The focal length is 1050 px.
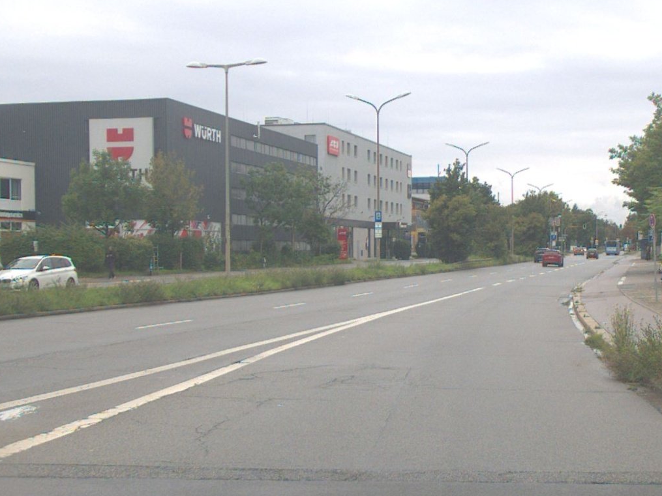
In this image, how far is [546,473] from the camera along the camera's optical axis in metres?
7.68

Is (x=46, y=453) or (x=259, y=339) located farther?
(x=259, y=339)

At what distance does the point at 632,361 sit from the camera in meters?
14.5

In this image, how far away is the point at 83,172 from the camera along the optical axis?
224ft

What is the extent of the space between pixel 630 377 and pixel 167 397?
638cm

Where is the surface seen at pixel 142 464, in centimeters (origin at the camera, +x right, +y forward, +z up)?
(-142, 812, -157)

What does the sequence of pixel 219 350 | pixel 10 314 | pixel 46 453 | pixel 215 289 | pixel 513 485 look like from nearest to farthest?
pixel 513 485
pixel 46 453
pixel 219 350
pixel 10 314
pixel 215 289

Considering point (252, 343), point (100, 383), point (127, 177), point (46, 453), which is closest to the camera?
point (46, 453)

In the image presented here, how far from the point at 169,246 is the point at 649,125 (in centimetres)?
3362

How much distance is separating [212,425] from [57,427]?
4.65 ft

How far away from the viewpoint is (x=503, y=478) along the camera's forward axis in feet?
25.0

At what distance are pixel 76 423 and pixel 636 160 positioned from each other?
61784 mm

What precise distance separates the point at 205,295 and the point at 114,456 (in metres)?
27.1

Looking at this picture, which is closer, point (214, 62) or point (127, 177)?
point (214, 62)

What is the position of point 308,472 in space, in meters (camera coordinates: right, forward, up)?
(-0.16, 7.79, -1.58)

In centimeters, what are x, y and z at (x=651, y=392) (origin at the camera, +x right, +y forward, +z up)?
(404, 1295, -173)

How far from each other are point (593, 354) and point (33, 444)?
11.0m

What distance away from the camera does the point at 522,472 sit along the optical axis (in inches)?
303

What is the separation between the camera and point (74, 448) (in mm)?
8987

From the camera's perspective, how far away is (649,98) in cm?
7041

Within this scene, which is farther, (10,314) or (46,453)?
(10,314)

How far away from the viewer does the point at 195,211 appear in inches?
2985

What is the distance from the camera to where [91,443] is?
359 inches
